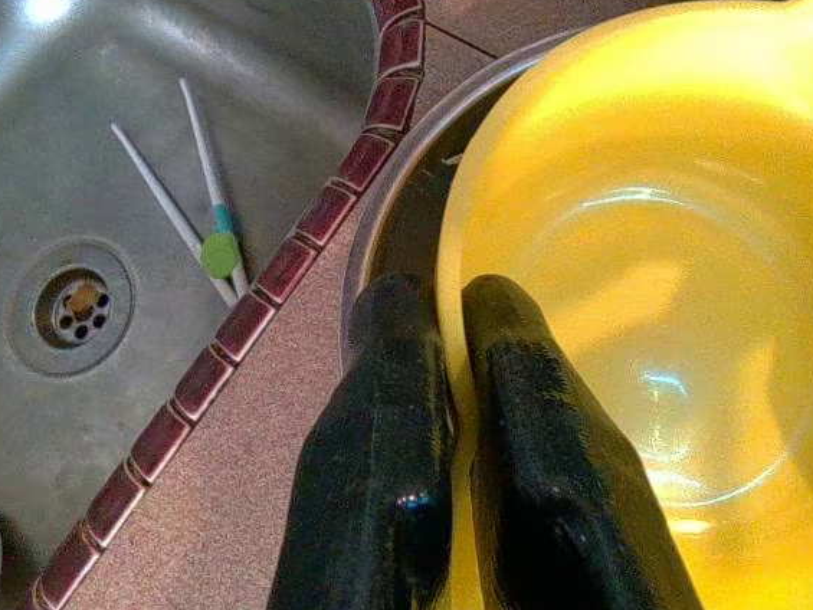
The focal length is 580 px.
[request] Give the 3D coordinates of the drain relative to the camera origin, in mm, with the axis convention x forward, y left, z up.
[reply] (360, 201, -21)
